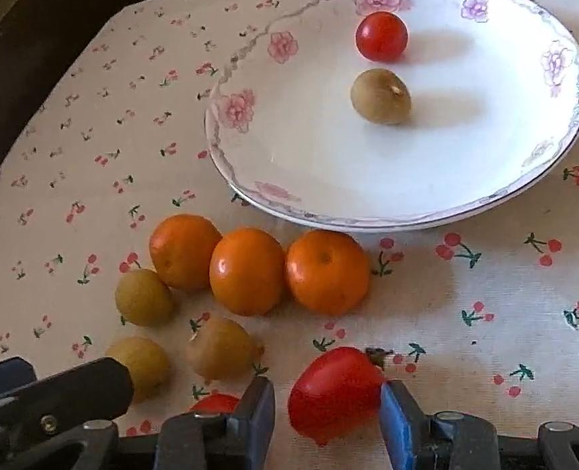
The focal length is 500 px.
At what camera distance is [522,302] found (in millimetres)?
175

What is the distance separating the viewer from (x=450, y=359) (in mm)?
174

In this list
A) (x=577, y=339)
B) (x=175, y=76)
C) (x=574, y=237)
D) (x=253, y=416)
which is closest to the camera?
(x=253, y=416)

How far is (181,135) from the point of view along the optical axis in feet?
0.958

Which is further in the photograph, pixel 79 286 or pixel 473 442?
pixel 79 286

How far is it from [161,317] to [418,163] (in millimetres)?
134

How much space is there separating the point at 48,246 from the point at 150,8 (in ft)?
0.844

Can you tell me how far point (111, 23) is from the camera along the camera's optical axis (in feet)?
1.414

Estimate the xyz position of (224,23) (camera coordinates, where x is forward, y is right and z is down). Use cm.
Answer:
(35.5, -5.0, -16.0)

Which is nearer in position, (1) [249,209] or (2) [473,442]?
(2) [473,442]

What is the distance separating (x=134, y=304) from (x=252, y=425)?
12.7 centimetres

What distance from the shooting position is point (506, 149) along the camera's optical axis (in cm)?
20.5

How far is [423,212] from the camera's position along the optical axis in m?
0.185

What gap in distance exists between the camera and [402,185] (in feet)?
0.706

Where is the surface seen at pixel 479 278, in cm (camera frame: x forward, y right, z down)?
(18.6, 7.4, 1.7)

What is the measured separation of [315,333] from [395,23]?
167 mm

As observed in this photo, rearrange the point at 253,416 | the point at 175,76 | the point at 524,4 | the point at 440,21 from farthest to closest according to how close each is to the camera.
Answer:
the point at 175,76, the point at 440,21, the point at 524,4, the point at 253,416

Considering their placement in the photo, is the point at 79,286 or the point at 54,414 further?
the point at 79,286

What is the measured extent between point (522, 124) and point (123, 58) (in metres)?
0.308

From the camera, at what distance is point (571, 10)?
252mm

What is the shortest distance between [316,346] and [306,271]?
3.2 centimetres

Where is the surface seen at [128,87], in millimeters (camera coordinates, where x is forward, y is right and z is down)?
(343, -118, -109)

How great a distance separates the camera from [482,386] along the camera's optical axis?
0.165m
